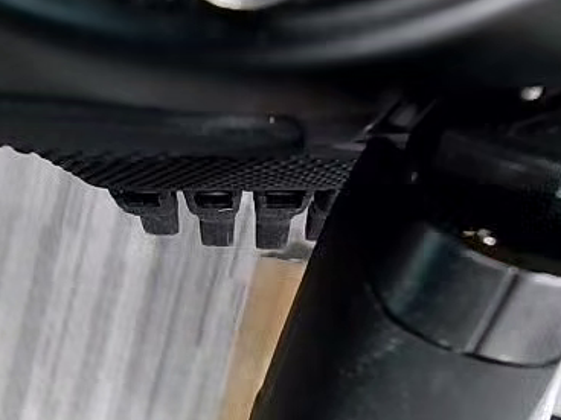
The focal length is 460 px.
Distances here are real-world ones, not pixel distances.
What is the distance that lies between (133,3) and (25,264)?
0.640 metres

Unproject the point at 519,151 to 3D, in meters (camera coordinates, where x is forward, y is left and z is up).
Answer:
(0.067, -0.032, 0.008)

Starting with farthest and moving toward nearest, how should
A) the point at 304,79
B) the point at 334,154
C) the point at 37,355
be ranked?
1. the point at 37,355
2. the point at 334,154
3. the point at 304,79

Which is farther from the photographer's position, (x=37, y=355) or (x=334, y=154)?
(x=37, y=355)

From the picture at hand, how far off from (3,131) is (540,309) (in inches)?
3.19

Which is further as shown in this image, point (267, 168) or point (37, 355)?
point (37, 355)

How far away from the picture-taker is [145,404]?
0.759 metres

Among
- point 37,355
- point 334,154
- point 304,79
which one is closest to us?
point 304,79

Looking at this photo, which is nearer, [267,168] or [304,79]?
[304,79]

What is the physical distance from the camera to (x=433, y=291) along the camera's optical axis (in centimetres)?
6.4

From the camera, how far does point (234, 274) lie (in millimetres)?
888

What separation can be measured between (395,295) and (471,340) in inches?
0.49

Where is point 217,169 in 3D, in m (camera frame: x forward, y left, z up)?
(0.104, 0.014, 0.009)

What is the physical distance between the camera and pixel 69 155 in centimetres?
9.0

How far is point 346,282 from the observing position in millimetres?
71

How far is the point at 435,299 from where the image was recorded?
64 millimetres

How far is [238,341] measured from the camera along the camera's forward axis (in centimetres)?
90.6

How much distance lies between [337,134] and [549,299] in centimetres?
3.7

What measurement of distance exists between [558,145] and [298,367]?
0.051 m

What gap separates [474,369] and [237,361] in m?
0.884

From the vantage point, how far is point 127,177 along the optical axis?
10.7cm

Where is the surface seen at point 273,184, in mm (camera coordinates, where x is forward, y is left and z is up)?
(110, 1, 6)

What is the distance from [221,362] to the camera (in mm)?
889
